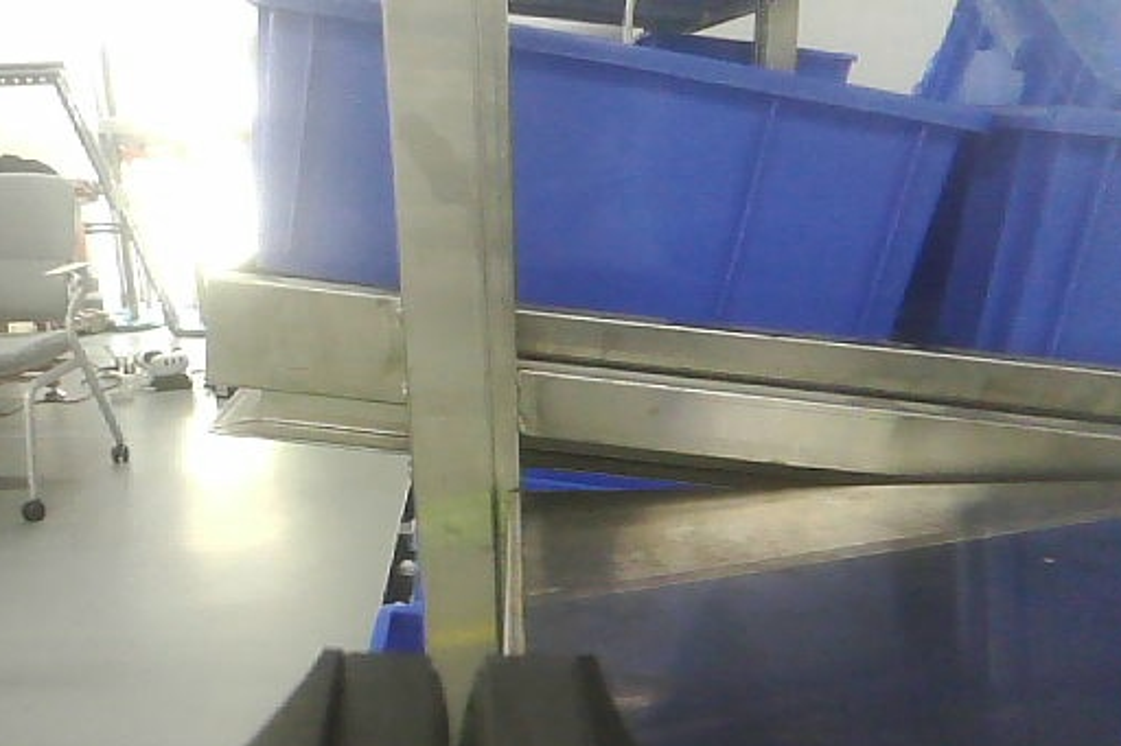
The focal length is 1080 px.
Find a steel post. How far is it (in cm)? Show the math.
Pixel: (454, 329)
Edges: (406, 363), (515, 358)
Span in the image = √((515 - 406)² + (363 - 358)²) = 109 px
Real span ≈ 6.2 cm
Distance = focal length · real span / span in the image = 1080 · 6.2 / 109 = 61.4 cm
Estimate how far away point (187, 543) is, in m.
2.623
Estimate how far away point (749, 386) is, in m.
0.647
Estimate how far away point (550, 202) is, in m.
0.701
